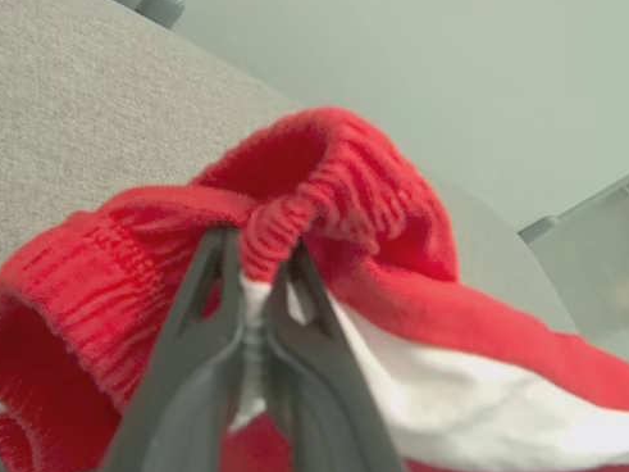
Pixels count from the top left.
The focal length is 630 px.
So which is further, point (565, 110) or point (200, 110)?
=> Point (565, 110)
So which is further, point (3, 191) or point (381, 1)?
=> Point (381, 1)
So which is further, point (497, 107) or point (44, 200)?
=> Point (497, 107)
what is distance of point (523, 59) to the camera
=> Approx. 919 millimeters
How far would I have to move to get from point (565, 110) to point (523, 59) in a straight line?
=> Approx. 164 millimeters
